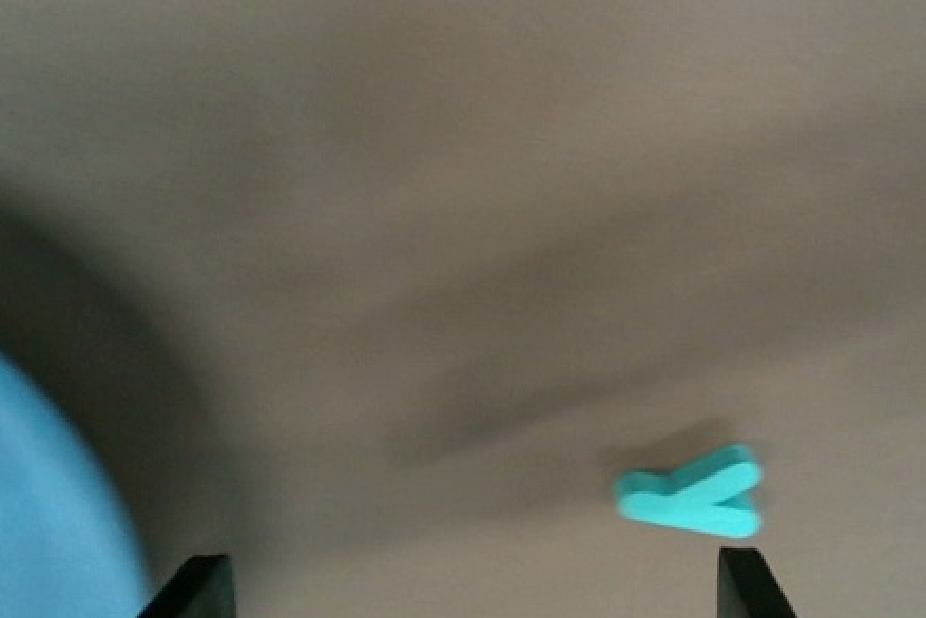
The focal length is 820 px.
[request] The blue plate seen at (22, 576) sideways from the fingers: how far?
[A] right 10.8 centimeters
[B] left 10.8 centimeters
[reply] B
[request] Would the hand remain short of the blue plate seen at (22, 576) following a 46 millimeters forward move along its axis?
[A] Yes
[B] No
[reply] B
